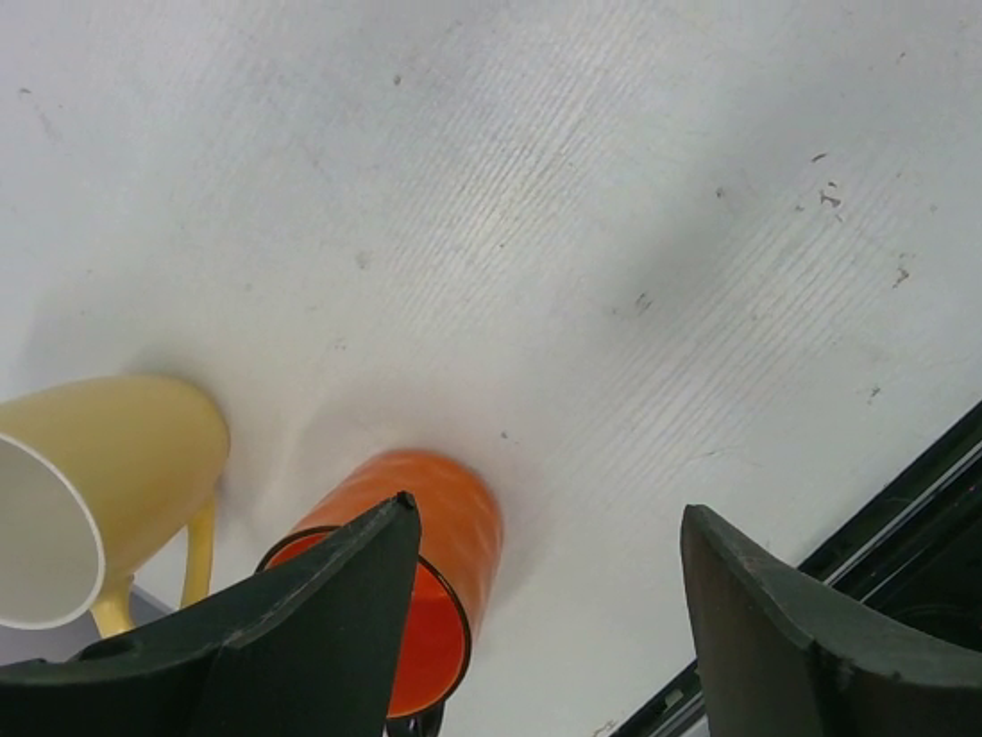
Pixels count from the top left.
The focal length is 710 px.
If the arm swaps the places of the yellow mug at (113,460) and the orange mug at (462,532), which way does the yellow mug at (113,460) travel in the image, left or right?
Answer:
Right
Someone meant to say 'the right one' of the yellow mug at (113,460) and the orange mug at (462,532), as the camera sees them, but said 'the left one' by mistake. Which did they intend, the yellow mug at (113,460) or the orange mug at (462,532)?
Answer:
The orange mug
